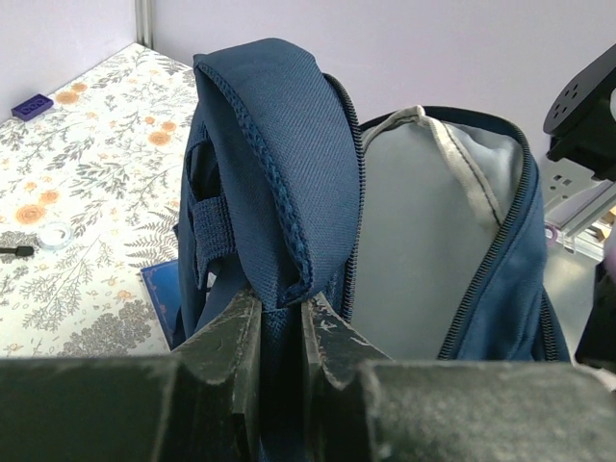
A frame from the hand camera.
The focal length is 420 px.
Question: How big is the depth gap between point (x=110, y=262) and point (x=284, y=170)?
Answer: Around 469 millimeters.

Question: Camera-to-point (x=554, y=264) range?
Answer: Around 821 millimeters.

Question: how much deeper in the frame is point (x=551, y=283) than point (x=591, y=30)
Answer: Around 126 millimeters.

